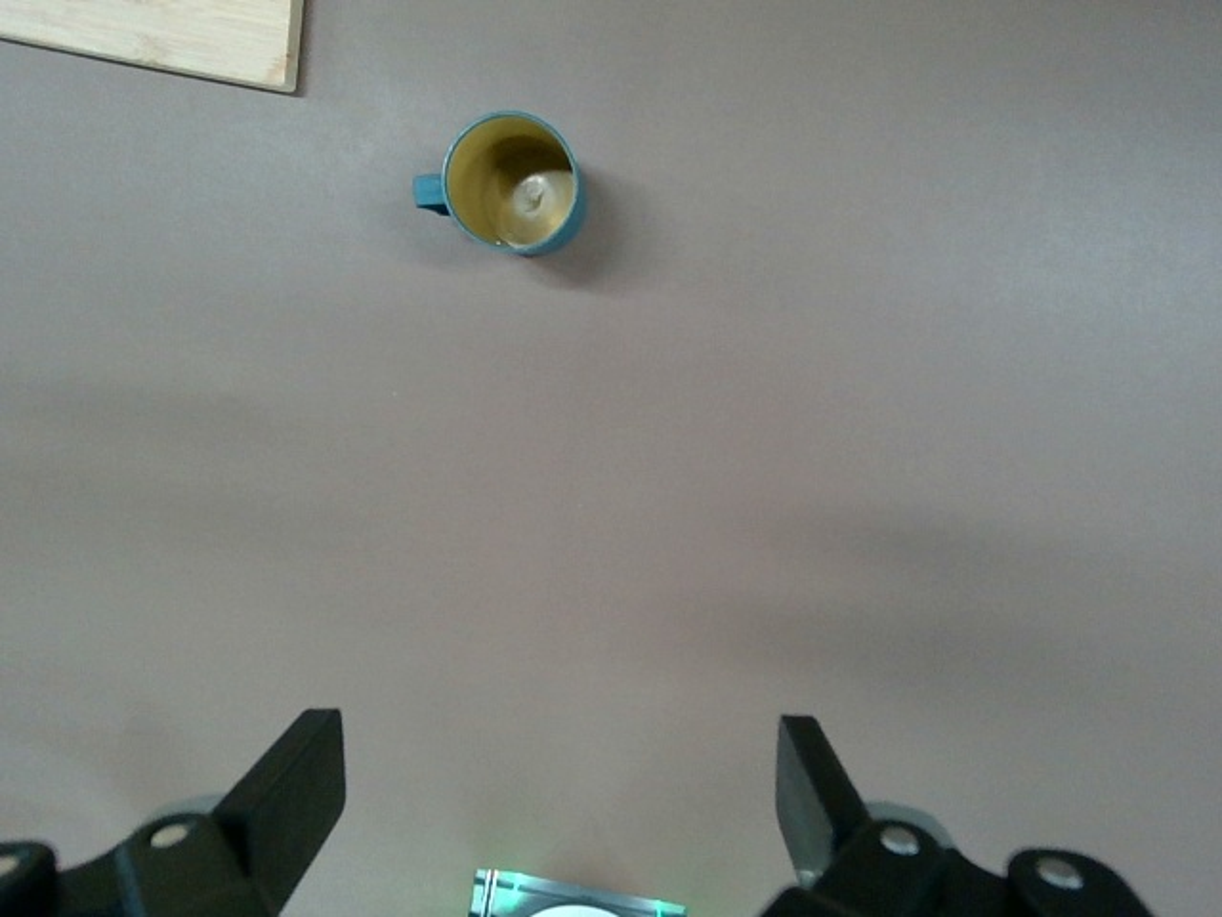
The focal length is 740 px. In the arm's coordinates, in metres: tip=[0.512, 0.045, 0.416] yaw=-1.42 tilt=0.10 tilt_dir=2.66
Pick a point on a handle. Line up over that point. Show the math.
Handle: at (426, 186)
Spot straight below the gripper: (628, 433)
Error right in the picture ~ -0.124 m
Error up in the picture ~ 0.171 m
Picture right, in the arm's axes = (cos(yaw), sin(yaw)) = (cos(-1.42), sin(-1.42)) = (0.150, -0.989)
Picture up, in the arm's axes = (-sin(yaw), cos(yaw)) = (0.989, 0.150)
Move = error right * picture right + error up * picture up = -0.124 * (0.150, -0.989) + 0.171 * (0.989, 0.150) = (0.151, 0.148) m
Goal = tip + move = (0.512, 0.045) + (0.151, 0.148) = (0.663, 0.193) m
Distance to move = sqrt(0.151**2 + 0.148**2) = 0.211 m
Lined up to begin with (within 0.02 m)? 0.211 >= 0.02, so no
